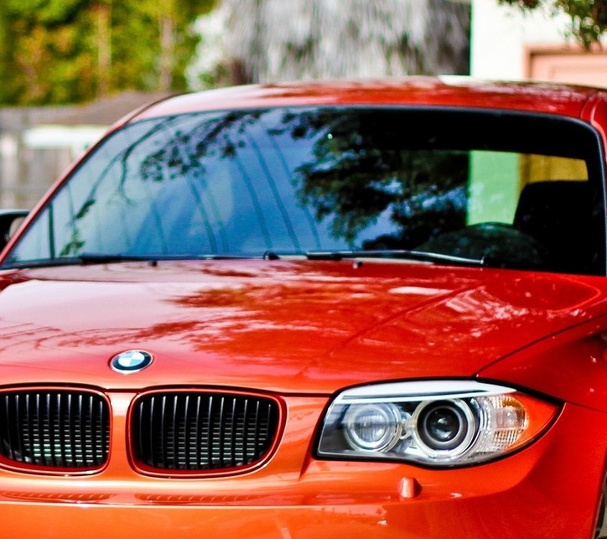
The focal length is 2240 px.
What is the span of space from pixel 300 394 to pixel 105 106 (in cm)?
2721

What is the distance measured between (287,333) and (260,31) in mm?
17759

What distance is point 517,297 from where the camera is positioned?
533cm

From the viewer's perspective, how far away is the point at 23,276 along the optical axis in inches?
231

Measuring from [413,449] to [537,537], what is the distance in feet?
1.08

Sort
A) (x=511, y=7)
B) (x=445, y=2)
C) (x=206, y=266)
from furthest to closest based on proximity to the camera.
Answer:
1. (x=445, y=2)
2. (x=511, y=7)
3. (x=206, y=266)

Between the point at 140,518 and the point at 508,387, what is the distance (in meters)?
0.84

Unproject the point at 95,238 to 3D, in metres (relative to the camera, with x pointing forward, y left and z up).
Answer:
(6.24, 0.58, 0.09)

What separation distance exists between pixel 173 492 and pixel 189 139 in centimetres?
202

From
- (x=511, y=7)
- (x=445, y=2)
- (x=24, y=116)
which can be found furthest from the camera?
(x=24, y=116)

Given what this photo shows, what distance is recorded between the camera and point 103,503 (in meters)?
4.75

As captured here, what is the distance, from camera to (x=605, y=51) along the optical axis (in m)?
14.2

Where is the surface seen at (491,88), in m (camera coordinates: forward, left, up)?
(6.57, -0.55, 0.53)

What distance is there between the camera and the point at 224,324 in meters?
5.07

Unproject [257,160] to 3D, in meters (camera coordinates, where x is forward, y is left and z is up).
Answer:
(6.33, 0.13, 0.31)

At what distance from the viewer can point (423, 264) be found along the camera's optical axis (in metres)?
5.71

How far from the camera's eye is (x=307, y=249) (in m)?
5.93

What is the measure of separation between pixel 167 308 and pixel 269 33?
17376 mm

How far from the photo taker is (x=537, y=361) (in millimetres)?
4923

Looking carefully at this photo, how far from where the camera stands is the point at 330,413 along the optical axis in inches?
188

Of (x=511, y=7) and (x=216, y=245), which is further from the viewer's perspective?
(x=511, y=7)

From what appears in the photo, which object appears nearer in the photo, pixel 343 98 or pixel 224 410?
pixel 224 410

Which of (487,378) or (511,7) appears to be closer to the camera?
(487,378)
